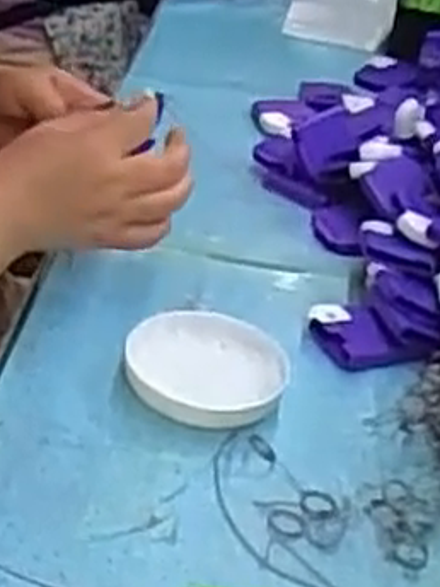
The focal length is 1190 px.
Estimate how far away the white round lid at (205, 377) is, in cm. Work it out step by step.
Edges: (123, 369), (288, 369)
Real span ≈ 9.4 cm
Apparent span = 288 - 123 = 165 px
Depth = focal length · real span / apparent span = 1190 · 9.4 / 165 = 67.8 cm
